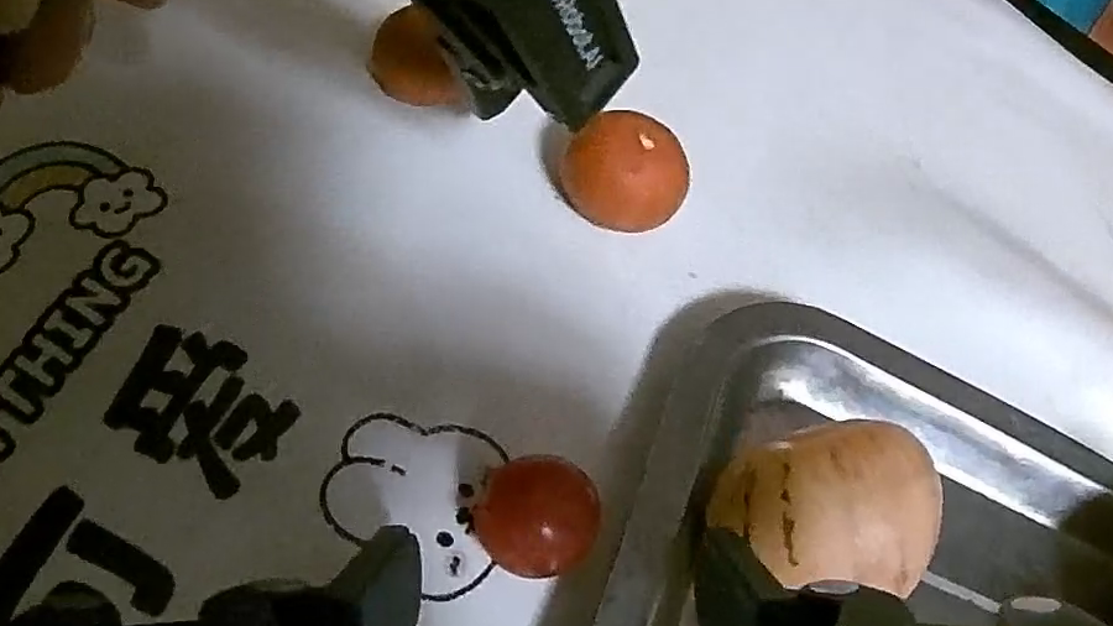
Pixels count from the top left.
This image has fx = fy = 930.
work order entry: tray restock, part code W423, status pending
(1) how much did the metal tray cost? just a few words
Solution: can't tell from a photo
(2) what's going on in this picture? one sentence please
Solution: a wrist camera looks down at a white surface with black cartoon drawings and lettering, where a few round red and orange items sit near a metal tray holding a pale tan lumpy item, with dark gripper parts in view.
(3) Can I get the width of the red tomato-like fruit at <543, 515> in cm? Roughly is fine. Spell it out.
Solution: Three centimetres
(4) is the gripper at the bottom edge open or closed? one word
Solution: open
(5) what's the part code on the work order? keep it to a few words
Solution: part code W423
